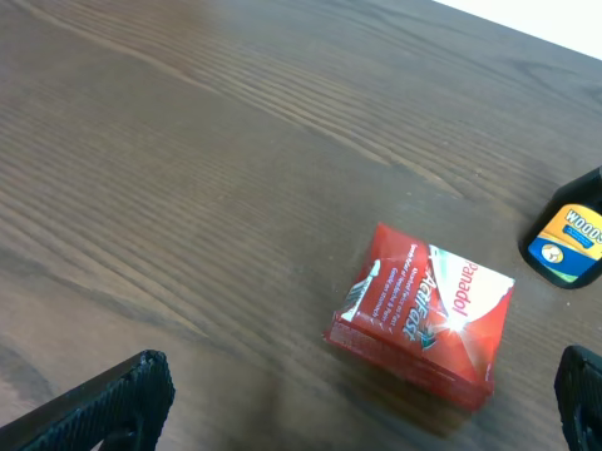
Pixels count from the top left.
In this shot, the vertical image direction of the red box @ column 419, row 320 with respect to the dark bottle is down.
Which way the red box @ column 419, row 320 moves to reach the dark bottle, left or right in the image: right.
